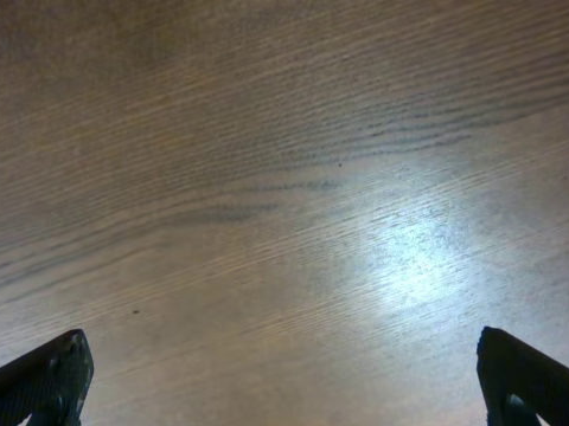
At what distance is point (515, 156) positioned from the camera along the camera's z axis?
8.66 inches

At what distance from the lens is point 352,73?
0.187m

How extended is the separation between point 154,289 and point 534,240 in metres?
0.235

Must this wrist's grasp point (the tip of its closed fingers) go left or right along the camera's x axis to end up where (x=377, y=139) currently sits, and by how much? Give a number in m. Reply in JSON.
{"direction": "right", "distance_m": 0.051}

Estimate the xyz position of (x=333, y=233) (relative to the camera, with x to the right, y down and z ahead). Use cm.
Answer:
(2.8, 1.2, 22.1)

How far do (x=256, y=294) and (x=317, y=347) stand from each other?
60 mm

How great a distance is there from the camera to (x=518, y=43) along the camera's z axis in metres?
0.195

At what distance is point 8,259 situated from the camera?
196 mm

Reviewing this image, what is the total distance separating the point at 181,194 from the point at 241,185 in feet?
0.101

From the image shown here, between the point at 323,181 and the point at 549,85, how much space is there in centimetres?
13.1

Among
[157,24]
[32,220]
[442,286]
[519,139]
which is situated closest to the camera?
[157,24]

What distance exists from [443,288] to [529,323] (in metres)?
0.082

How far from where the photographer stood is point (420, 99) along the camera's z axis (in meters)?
0.198

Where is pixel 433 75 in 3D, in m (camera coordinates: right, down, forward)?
(0.075, -0.070, 0.194)

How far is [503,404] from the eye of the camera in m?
0.079

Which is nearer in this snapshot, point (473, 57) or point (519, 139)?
point (473, 57)

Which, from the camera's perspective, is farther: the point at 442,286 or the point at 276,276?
the point at 442,286

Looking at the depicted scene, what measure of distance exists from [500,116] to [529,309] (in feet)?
0.473

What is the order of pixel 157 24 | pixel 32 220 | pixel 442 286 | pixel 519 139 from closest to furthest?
pixel 157 24 → pixel 32 220 → pixel 519 139 → pixel 442 286

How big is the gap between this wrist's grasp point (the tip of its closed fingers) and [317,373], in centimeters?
18.4

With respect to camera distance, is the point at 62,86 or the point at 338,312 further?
the point at 338,312

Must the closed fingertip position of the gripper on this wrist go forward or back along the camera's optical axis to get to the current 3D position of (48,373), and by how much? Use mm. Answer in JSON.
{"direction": "back", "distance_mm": 18}

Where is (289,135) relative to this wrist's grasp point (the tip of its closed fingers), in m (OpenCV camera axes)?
(0.005, -0.074, 0.099)

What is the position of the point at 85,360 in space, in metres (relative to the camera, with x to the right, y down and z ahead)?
(-0.049, 0.036, 0.093)

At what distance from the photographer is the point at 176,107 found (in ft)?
0.590

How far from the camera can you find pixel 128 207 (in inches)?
7.69

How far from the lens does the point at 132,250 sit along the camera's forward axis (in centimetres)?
20.5
